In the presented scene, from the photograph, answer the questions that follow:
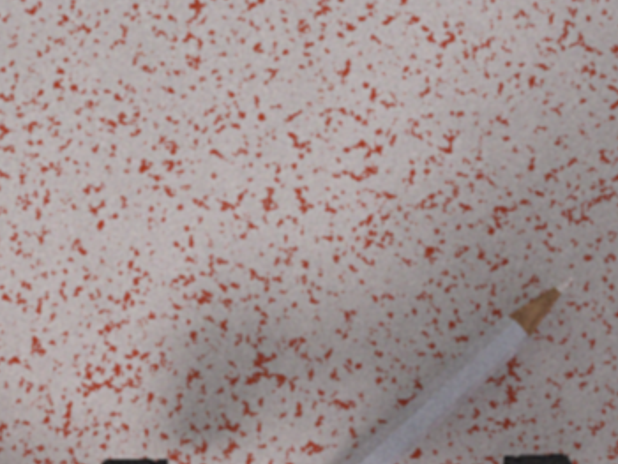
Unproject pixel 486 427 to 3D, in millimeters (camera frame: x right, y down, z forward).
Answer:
(40, 44, 162)

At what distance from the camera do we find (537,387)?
0.16 meters

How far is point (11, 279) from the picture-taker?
0.17 m

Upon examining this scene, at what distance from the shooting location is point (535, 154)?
0.17m

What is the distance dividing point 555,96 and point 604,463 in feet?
0.28

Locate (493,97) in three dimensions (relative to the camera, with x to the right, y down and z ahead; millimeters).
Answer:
(44, -32, 170)

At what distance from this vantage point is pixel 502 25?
0.565 feet

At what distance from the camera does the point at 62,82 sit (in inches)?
6.95

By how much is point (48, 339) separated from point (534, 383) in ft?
0.37

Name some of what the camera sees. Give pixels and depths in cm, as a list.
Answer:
- pencil (396, 438): 15.5 cm

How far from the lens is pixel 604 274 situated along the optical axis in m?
0.16

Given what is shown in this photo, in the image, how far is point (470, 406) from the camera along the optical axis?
162 mm

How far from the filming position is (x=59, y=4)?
17.9cm
